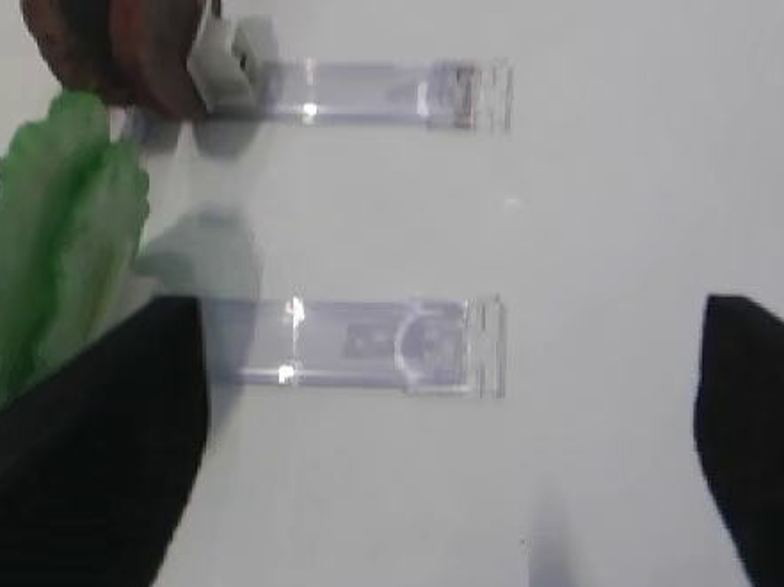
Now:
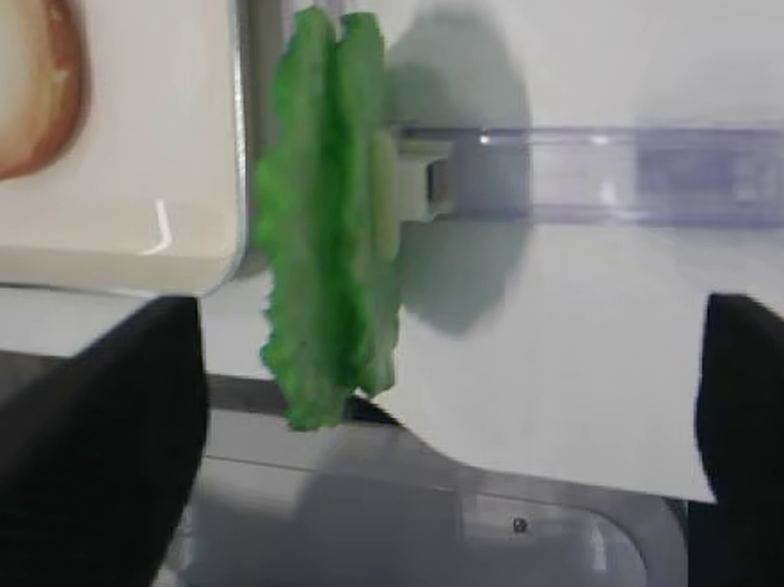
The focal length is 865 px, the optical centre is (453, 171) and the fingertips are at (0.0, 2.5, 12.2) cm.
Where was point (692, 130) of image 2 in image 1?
[391, 304]
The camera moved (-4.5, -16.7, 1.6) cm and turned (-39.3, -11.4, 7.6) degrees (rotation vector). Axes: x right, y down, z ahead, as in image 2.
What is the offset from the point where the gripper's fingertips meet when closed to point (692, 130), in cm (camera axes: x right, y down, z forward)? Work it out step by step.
Match in image 1: (391, 304)
Lens distortion: small
With the camera's turn undone = (391, 304) rotated by (39.3, 11.4, -7.6) degrees = (550, -346)
Disparity in y = -346 - 130 = -476 px
Pixels from centre = -346 - 171 = -517 px
Depth = (focal length × move down - pixels from centre × move ahead) / disparity = (865 × (-16.7) - (-517) × 1.6) / (-476) = (-14445.5 - (-827.2)) / (-476) = -13618.3 / (-476) = 28.6 cm
Right of the camera = (x - centre x) × depth / focal length = (692 - 453) × 28.6 / 865 = 7.9 cm
Down from the camera = (y - centre y) × depth / focal length = (130 - 171) × 28.6 / 865 = -1.4 cm
From the fingertips = (right, down, depth) - fingertips = (7.9, -1.4, 28.6) - (0.0, 2.5, 12.2) = (7.9, -3.9, 16.4) cm
Between the fingers? no
